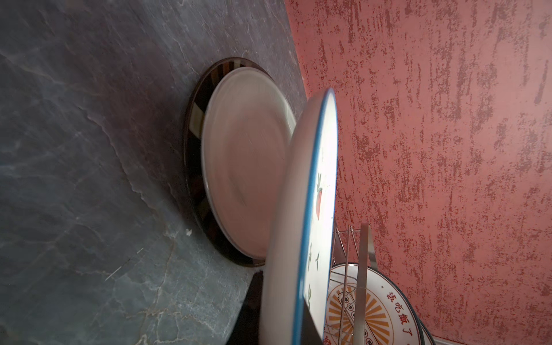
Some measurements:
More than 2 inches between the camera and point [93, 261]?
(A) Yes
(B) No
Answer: A
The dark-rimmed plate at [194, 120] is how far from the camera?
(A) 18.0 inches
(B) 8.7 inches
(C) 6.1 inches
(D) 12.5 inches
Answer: C
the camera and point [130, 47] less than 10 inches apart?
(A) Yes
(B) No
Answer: A
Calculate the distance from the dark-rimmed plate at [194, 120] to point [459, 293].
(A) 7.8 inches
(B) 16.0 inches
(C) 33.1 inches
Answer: C
